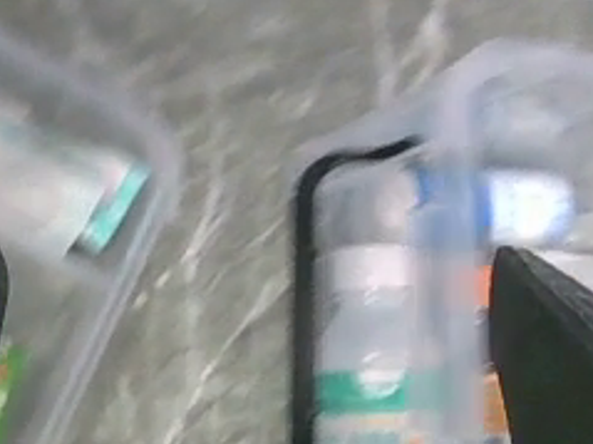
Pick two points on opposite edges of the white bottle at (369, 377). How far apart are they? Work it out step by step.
Actual size ~ 3.4 cm
Edge pixels: (315, 381), (409, 375)
Size in pixels = sqrt((409 - 315)**2 + (381 - 375)**2) = 94 px
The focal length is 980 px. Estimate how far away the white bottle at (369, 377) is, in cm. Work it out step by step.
Depth = focal length * actual size / size in pixels = 980 * 3.4 / 94 = 35.4 cm
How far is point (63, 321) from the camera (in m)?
0.331
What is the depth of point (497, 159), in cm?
41.4
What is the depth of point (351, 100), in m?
0.400
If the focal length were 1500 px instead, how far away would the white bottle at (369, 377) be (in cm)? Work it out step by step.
Depth = focal length * actual size / size in pixels = 1500 * 3.4 / 94 = 54.3 cm
